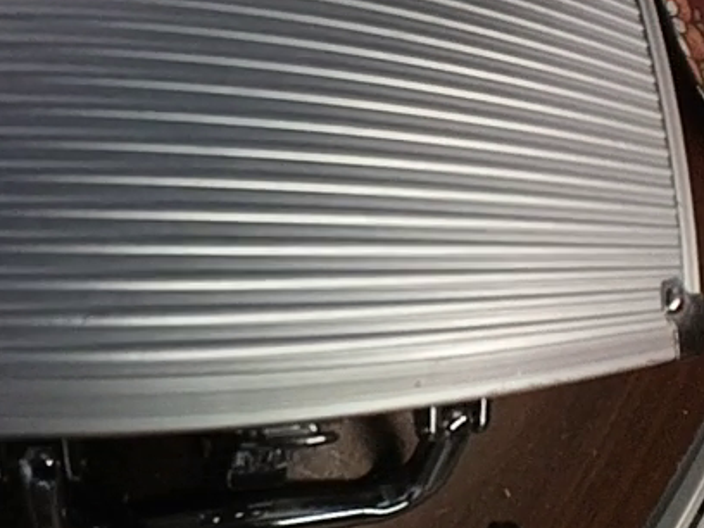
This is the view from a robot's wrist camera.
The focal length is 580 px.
The distance between the lens and the surface at (340, 461) is 150 millimetres.
Looking through the camera, the surface at (235, 73) is about 84 millimetres away.
The scene depth at the surface at (251, 463) is 135 millimetres.
The surface at (406, 280) lies at roughly 93 millimetres from the camera.
Between the surface at (235, 73) and the surface at (251, 463), the distance is 94 millimetres.
The image puts the surface at (68, 321) at a depth of 71 millimetres.
Looking through the camera, the surface at (202, 156) is about 80 millimetres away.
The surface at (306, 287) is at a depth of 86 millimetres.
